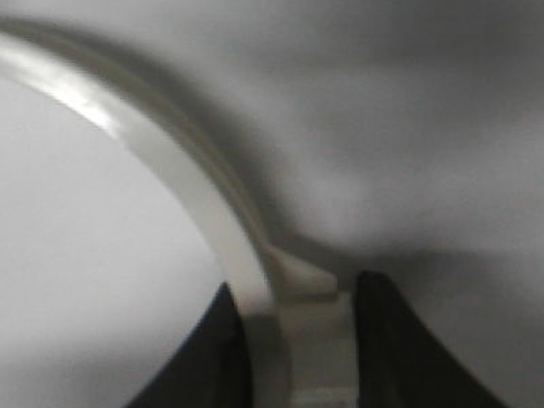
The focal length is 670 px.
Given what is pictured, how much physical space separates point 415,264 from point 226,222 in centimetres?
3.9

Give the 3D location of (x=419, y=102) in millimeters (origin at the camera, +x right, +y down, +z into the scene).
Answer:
(25, -17, 113)

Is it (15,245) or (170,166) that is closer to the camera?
(170,166)

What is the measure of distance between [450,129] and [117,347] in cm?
7.0

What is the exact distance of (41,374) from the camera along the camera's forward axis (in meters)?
0.126

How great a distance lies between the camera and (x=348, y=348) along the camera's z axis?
0.304 ft

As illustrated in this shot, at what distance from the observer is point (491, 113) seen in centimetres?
11.3

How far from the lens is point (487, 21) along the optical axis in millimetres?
109

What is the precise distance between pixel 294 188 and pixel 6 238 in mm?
51

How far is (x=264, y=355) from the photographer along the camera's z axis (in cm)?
8.9

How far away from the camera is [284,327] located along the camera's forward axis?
0.100 metres

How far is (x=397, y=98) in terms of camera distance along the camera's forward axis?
0.369 feet

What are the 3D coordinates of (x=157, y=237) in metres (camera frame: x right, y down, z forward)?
(-0.020, 0.006, 0.119)

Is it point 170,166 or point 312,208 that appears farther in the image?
point 312,208

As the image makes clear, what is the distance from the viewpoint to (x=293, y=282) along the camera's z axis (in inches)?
4.05

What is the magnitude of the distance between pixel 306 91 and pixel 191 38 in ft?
0.070

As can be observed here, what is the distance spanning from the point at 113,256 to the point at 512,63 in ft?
0.251

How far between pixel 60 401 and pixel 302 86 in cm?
7.2

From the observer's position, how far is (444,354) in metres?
0.088

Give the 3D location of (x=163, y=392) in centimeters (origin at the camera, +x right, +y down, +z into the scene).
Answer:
(-1.3, 2.2, 8.2)

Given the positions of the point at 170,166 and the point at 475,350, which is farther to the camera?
the point at 475,350
